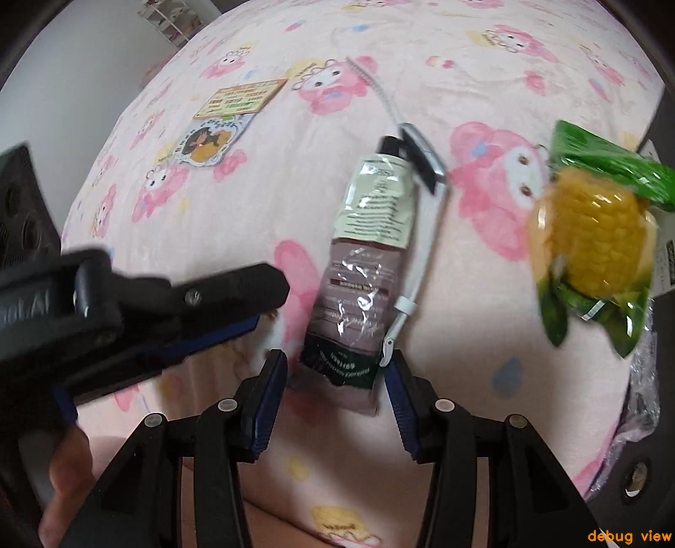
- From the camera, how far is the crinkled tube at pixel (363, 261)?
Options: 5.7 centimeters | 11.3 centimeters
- 11.3 centimeters
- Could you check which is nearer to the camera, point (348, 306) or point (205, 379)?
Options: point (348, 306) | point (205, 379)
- point (348, 306)
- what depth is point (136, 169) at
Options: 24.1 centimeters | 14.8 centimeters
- 24.1 centimeters
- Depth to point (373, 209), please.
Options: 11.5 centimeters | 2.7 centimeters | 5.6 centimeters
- 11.5 centimeters
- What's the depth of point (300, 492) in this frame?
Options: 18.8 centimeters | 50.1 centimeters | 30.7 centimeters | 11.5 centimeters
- 11.5 centimeters
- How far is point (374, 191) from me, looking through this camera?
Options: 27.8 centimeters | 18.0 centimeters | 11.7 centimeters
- 11.7 centimeters
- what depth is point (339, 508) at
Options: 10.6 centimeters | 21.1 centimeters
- 10.6 centimeters
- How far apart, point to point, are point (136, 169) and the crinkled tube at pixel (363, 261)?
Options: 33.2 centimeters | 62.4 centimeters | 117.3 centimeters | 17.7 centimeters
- 33.2 centimeters
